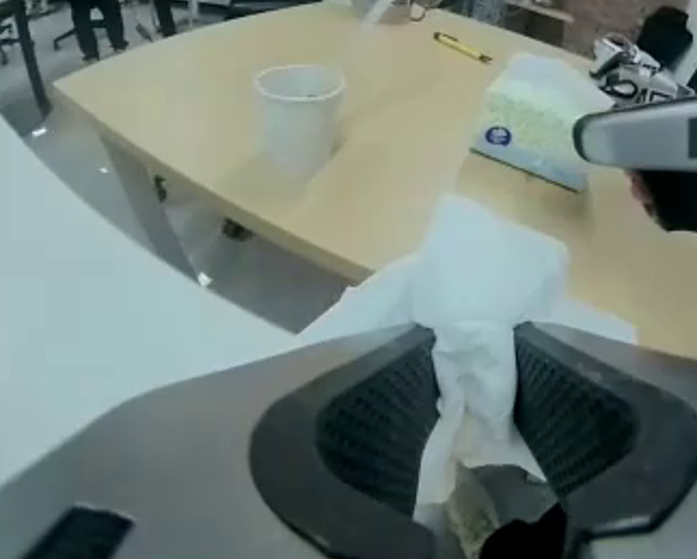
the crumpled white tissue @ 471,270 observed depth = 117 mm
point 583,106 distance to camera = 227 mm
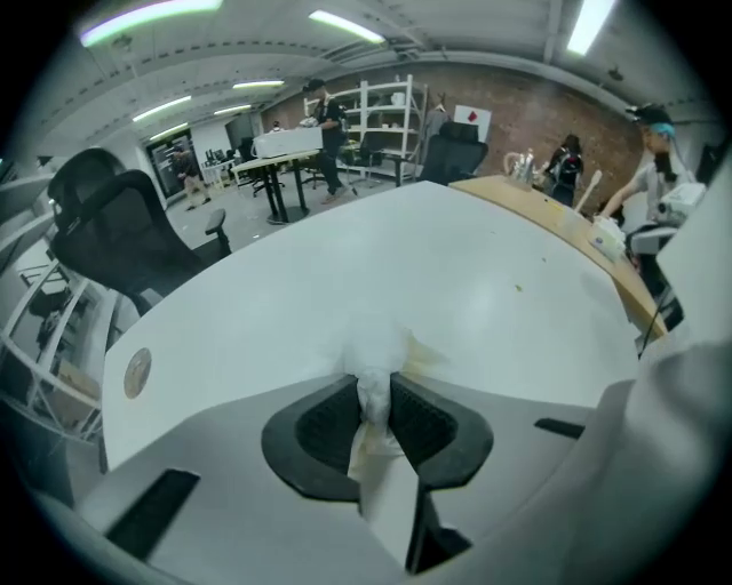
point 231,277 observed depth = 172 mm
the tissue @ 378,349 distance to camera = 118 mm
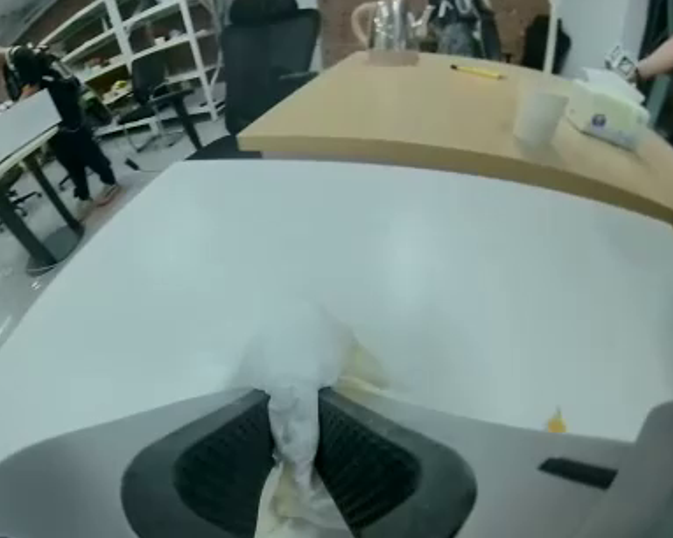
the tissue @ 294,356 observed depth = 118 mm
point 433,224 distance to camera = 186 mm
